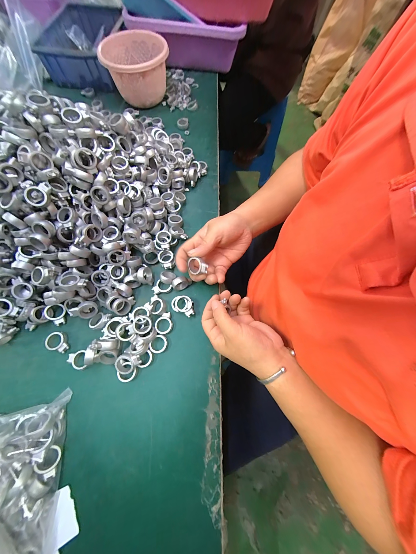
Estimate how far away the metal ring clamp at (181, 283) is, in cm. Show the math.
Edges: (171, 283), (191, 283)
True span ≈ 3.3 cm
Span in pixels = 191 - 171 = 20 px
Focal length ≈ 180 px
Depth = focal length * true span / span in pixels = 180 * 3.3 / 20 = 29.7 cm
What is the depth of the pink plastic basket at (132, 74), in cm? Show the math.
Edges: (135, 29), (135, 107)
True span ≈ 17.8 cm
Span in pixels = 107 - 29 = 78 px
Depth = focal length * true span / span in pixels = 180 * 17.8 / 78 = 41.1 cm
